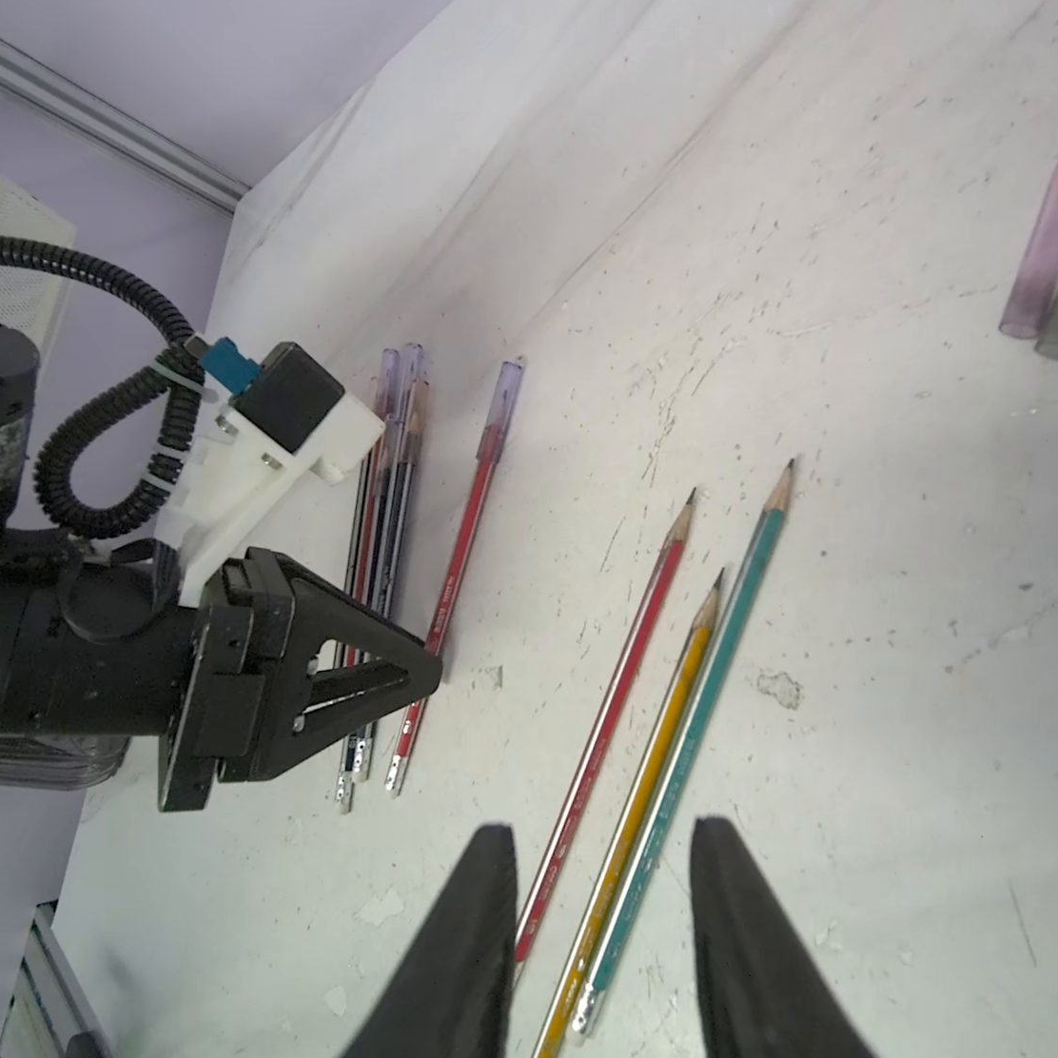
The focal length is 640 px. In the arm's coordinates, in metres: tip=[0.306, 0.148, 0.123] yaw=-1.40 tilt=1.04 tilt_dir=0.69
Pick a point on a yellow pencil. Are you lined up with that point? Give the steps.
Yellow pencil: at (685, 676)
Where the gripper would land if it went straight down: (859, 820)
Error right in the picture ~ -0.048 m
Error up in the picture ~ 0.038 m
Picture right, in the arm's axes = (cos(yaw), sin(yaw)) = (cos(-1.40), sin(-1.40)) = (0.170, -0.985)
Picture up, in the arm's axes = (-sin(yaw), cos(yaw)) = (0.985, 0.170)
Move = error right * picture right + error up * picture up = -0.048 * (0.170, -0.985) + 0.038 * (0.985, 0.170) = (0.029, 0.054) m
New position = tip + move = (0.306, 0.148) + (0.029, 0.054) = (0.335, 0.202) m
Distance to move = sqrt(0.029**2 + 0.054**2) = 0.061 m
Lined up (within 0.02 m)? 0.061 >= 0.02, so no
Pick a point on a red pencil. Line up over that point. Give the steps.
Red pencil: at (685, 518)
Where the gripper would land if it went straight down: (859, 820)
Error right in the picture ~ -0.046 m
Error up in the picture ~ 0.089 m
Picture right, in the arm's axes = (cos(yaw), sin(yaw)) = (cos(-1.40), sin(-1.40)) = (0.170, -0.985)
Picture up, in the arm's axes = (-sin(yaw), cos(yaw)) = (0.985, 0.170)
Move = error right * picture right + error up * picture up = -0.046 * (0.170, -0.985) + 0.089 * (0.985, 0.170) = (0.080, 0.060) m
New position = tip + move = (0.306, 0.148) + (0.080, 0.060) = (0.386, 0.208) m
Distance to move = sqrt(0.080**2 + 0.060**2) = 0.100 m
Lined up already (within 0.02 m)? 0.100 >= 0.02, so no
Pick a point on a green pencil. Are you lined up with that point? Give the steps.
Green pencil: at (773, 514)
Where the gripper would land if it went straight down: (859, 820)
Error right in the picture ~ -0.011 m
Error up in the picture ~ 0.082 m
Picture right, in the arm's axes = (cos(yaw), sin(yaw)) = (cos(-1.40), sin(-1.40)) = (0.170, -0.985)
Picture up, in the arm's axes = (-sin(yaw), cos(yaw)) = (0.985, 0.170)
Move = error right * picture right + error up * picture up = -0.011 * (0.170, -0.985) + 0.082 * (0.985, 0.170) = (0.079, 0.025) m
New position = tip + move = (0.306, 0.148) + (0.079, 0.025) = (0.385, 0.173) m
Distance to move = sqrt(0.079**2 + 0.025**2) = 0.083 m
Lined up (within 0.02 m)? 0.083 >= 0.02, so no
